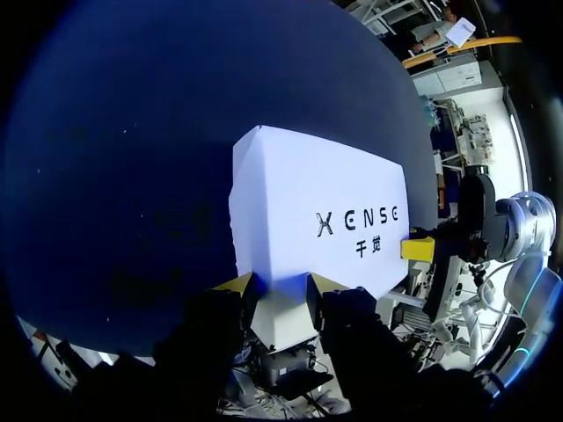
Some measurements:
Which object lies further away from the lens, the spot at pixel (138, 239) or the spot at pixel (231, 274)?
=> the spot at pixel (231, 274)
Which has more distance from the camera: the spot at pixel (239, 168) or the spot at pixel (246, 361)?
=> the spot at pixel (246, 361)
Can you measure the spot at pixel (239, 168) to the spot at pixel (204, 174)? No need to be exact.
=> 3cm
Distance of the spot at pixel (384, 137) from the lens? No need to be exact.
=> 25cm
